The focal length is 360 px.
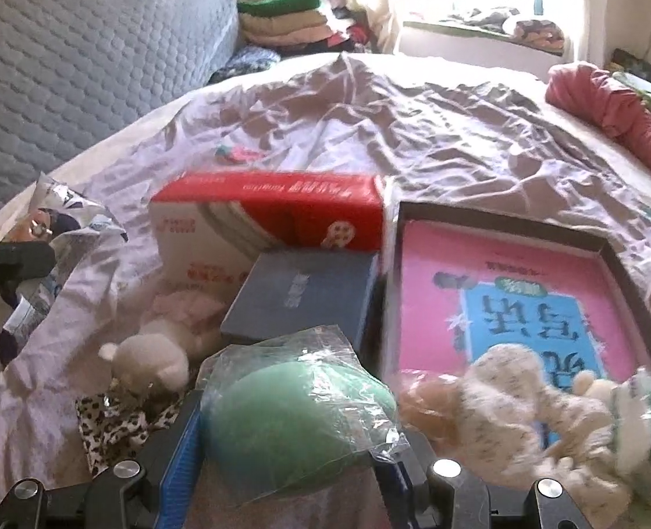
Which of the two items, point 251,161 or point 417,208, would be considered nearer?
point 417,208

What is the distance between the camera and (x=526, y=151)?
1.542 feet

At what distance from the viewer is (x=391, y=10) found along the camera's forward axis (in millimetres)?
2017

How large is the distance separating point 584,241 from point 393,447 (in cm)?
32.4

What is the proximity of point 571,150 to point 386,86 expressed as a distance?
0.407 meters

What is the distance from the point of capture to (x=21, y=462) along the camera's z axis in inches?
5.54

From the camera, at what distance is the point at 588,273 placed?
0.274m

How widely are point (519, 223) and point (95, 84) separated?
3.005 ft

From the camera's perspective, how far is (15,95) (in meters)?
0.451

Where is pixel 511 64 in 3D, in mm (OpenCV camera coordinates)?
(1513, -1639, 2289)

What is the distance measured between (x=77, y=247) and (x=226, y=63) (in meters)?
1.491

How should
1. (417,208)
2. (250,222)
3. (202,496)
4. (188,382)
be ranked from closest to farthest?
(202,496), (188,382), (250,222), (417,208)

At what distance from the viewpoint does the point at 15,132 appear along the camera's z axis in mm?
464

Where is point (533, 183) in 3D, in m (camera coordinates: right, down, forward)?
(0.251, -0.103, 0.375)

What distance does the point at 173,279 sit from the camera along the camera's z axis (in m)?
0.273

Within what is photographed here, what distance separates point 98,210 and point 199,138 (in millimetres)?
443

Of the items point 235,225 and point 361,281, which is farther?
point 235,225

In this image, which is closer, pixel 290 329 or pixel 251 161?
pixel 290 329

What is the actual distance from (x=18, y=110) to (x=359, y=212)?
0.717 metres

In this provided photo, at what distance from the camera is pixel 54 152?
56.7 centimetres

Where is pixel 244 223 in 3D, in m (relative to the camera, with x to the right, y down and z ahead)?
(-0.053, -0.027, 0.233)

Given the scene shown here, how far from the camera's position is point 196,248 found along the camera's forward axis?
25.0cm

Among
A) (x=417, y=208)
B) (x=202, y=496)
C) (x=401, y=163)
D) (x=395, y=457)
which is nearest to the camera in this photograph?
(x=395, y=457)
